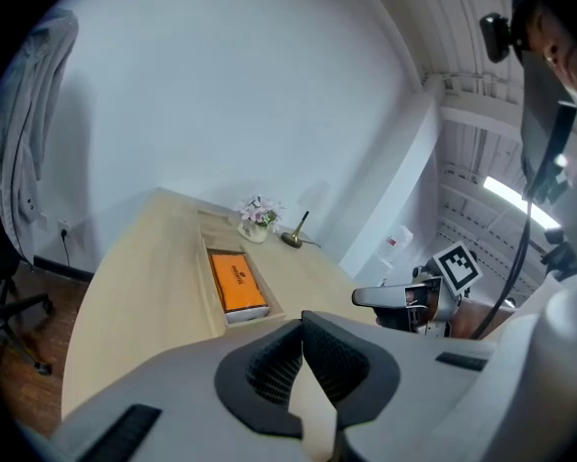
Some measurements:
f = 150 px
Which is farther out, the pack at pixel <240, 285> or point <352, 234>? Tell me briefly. Point <352, 234> sits farther back.
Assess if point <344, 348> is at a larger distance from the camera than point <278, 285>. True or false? false
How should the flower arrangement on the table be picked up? It should be held gently by its pot and kept upright, so that the blossoms are not crushed.
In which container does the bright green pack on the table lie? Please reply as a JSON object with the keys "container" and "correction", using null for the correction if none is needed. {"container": "a shallow wooden tray", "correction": "The pack is orange, not bright green."}
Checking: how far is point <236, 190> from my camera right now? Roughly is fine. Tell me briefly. The depth is 0.82 meters.
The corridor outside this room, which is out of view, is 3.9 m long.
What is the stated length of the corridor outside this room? 3.9 m
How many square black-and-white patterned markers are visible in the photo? There is one such marker visible.
